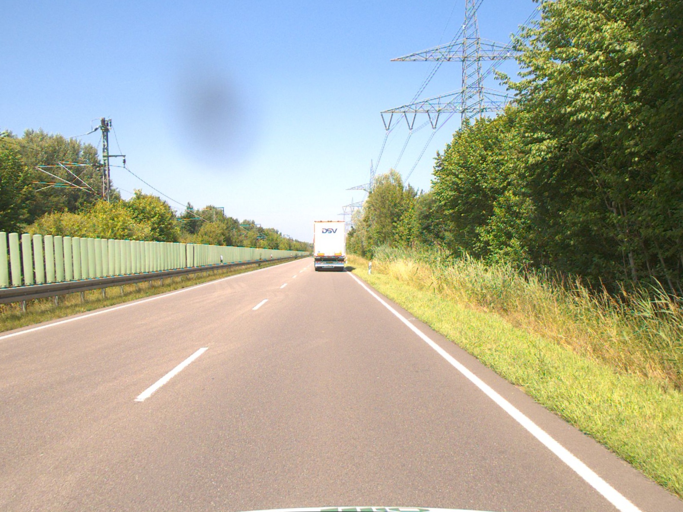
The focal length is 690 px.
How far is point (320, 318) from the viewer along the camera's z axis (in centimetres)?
1646

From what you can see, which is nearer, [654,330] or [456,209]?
[654,330]

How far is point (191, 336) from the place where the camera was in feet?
41.5

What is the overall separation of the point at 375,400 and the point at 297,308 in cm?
1201

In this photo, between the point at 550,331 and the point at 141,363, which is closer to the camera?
the point at 141,363

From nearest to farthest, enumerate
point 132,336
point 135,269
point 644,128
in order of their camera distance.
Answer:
point 644,128 → point 132,336 → point 135,269

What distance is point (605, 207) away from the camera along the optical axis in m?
16.8

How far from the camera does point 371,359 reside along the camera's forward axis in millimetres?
10101

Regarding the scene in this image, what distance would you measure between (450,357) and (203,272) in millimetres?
33371

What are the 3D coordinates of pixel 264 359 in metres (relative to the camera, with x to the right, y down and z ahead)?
(-1.14, 1.44, 10.15)

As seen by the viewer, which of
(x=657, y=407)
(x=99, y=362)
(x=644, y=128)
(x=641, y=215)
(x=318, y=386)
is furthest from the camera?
(x=641, y=215)

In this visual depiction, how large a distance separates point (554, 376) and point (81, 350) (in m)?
7.08

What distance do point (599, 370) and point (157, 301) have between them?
1591 cm

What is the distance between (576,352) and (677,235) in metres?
3.61

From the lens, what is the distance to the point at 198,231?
64.1m

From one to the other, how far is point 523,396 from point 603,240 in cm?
1099

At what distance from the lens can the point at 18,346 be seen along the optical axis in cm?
1133

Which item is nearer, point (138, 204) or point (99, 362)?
point (99, 362)

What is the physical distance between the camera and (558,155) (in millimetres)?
17598

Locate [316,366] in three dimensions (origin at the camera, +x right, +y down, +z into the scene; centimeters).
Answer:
(-34, 144, 941)

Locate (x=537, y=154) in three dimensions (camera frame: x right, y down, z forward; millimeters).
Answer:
(4542, -2251, 15984)

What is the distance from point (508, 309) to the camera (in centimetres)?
1683

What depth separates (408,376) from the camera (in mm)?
8688
